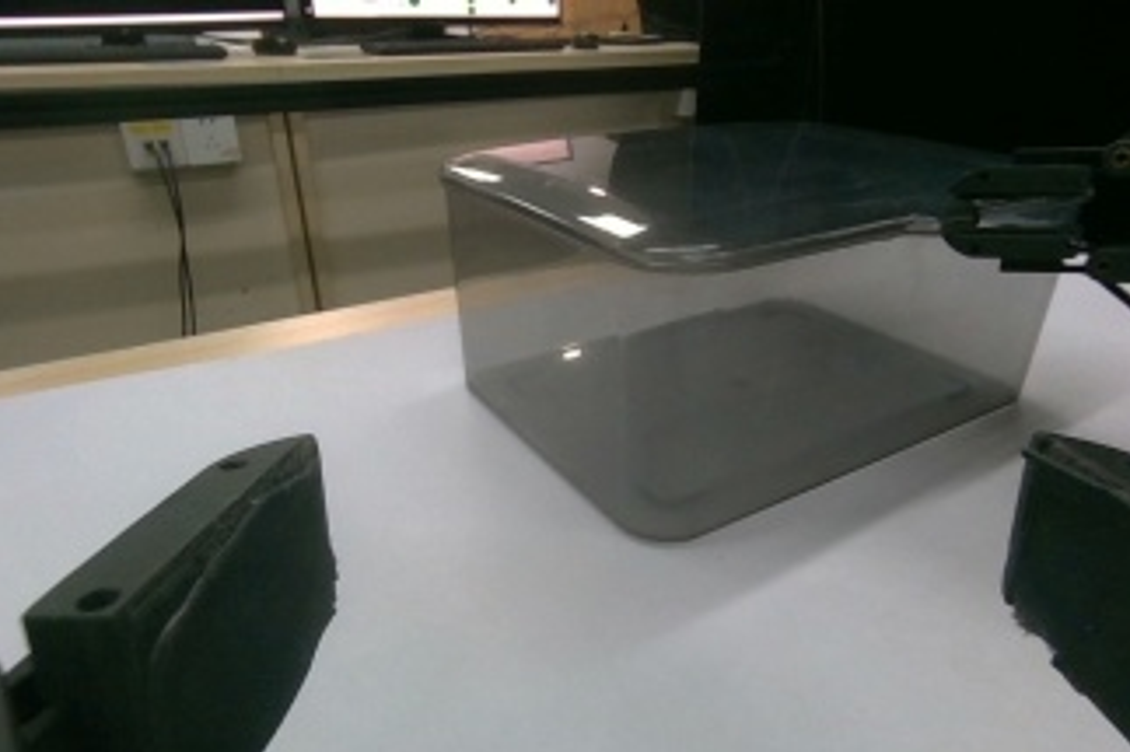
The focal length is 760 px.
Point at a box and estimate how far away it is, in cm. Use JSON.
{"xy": [732, 327], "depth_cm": 22.5}
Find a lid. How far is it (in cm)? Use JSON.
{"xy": [708, 197], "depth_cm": 25.5}
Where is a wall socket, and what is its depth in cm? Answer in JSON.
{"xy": [197, 138], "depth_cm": 124.4}
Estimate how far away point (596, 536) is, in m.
0.260
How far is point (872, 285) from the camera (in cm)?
25.2
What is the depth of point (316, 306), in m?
1.522
